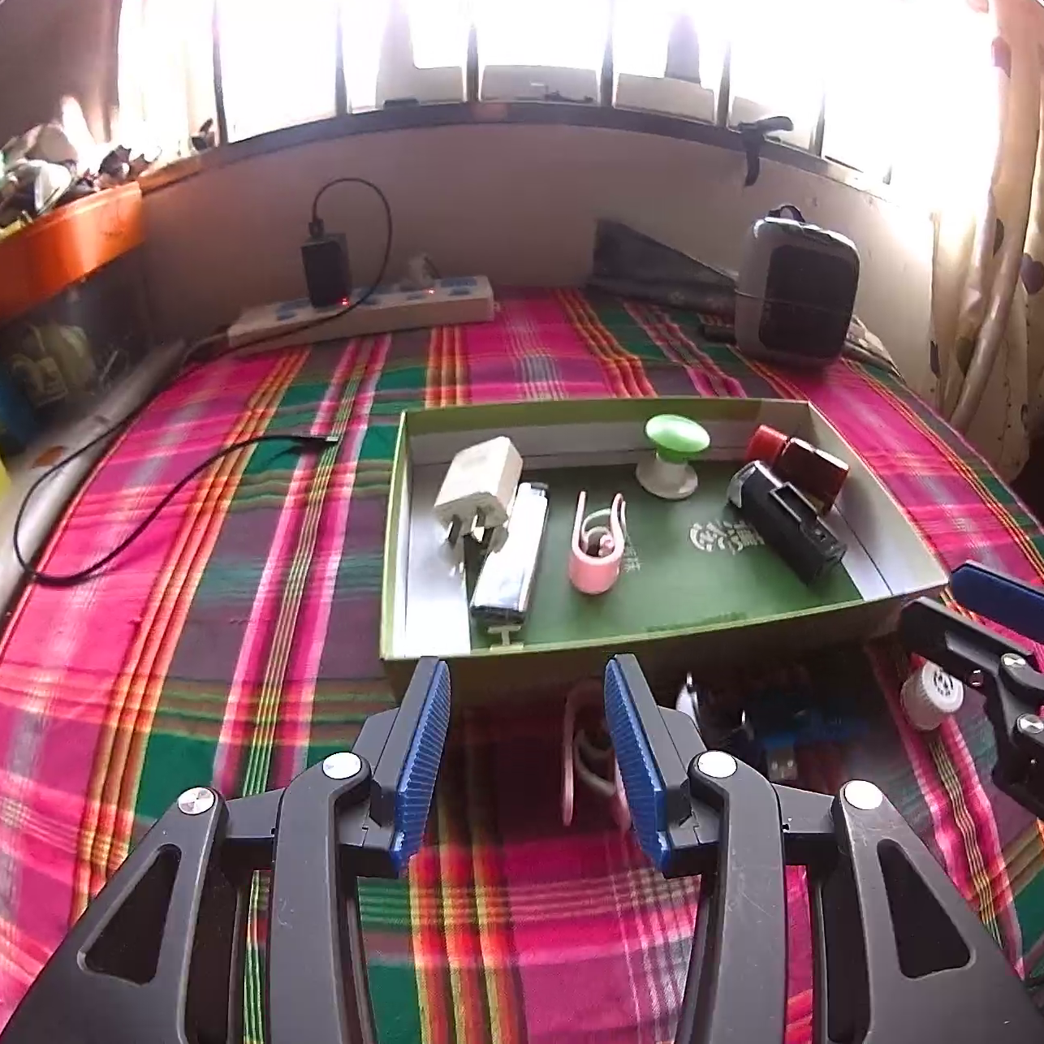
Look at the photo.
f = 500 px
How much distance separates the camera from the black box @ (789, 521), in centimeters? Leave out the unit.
21.8
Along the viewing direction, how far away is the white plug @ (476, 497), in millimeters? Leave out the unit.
212
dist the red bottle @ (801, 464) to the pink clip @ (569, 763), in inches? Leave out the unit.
7.7
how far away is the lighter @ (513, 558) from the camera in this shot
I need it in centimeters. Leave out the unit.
20.8
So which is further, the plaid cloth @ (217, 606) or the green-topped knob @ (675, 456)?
green-topped knob
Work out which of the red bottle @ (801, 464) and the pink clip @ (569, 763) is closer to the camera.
pink clip
